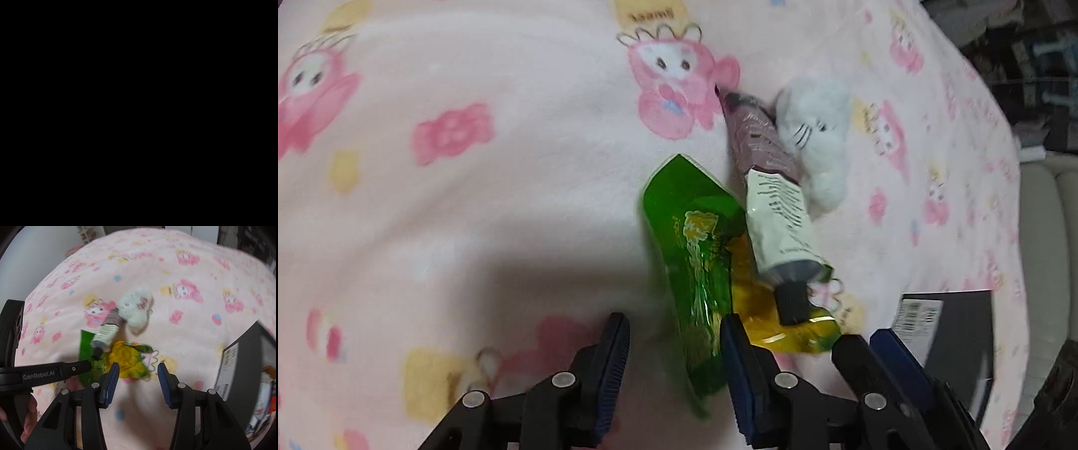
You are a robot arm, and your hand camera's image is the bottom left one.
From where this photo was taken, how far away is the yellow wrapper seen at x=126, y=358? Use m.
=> Maybe 0.160 m.
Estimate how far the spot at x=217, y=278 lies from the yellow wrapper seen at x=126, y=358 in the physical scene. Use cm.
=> About 34.7 cm.
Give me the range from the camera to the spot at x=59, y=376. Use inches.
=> It's roughly 3.3 in from the lens.
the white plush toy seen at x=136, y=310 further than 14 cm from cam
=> Yes.
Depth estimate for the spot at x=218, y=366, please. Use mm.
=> Roughly 147 mm from the viewpoint.
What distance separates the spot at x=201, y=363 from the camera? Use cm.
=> Roughly 14.9 cm from the viewpoint.
